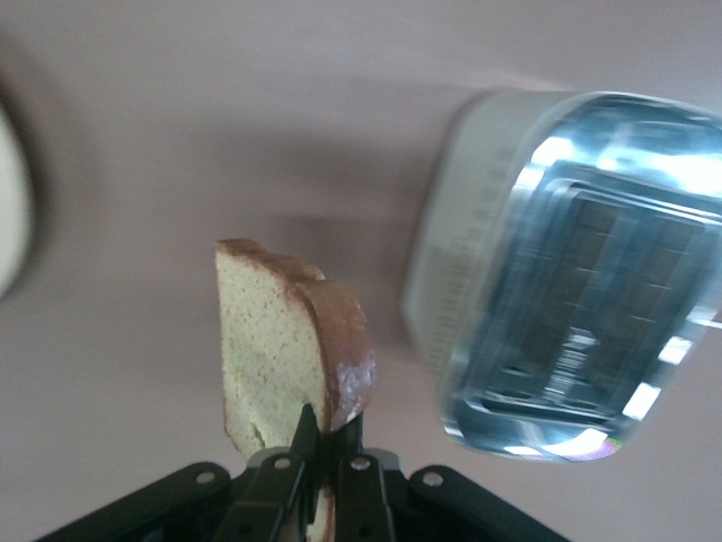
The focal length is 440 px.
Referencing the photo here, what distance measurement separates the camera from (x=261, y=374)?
18.8 centimetres

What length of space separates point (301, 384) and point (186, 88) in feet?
1.045

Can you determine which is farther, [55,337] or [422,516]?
[55,337]

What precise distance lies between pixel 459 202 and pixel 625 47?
22.7 centimetres

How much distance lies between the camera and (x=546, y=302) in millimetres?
270

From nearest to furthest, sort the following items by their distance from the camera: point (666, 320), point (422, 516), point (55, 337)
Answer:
point (422, 516) < point (666, 320) < point (55, 337)

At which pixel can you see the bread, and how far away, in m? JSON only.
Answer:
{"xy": [291, 339], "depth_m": 0.162}

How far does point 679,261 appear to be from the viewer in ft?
0.887

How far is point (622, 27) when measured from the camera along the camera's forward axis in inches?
14.84

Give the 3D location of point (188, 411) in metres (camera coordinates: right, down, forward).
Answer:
(-0.201, 0.160, 0.499)

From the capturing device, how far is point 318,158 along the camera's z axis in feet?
1.315

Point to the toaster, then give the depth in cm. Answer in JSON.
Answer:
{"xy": [570, 277], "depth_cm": 26.5}

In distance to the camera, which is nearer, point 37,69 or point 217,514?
point 217,514

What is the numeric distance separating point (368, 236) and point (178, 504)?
34.9cm

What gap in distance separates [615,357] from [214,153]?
0.361 meters

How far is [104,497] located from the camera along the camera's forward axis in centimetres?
54.1

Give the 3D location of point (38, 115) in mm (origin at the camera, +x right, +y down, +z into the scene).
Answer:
(-278, -134, 369)

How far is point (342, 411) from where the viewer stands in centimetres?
14.1

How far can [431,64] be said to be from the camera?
377mm
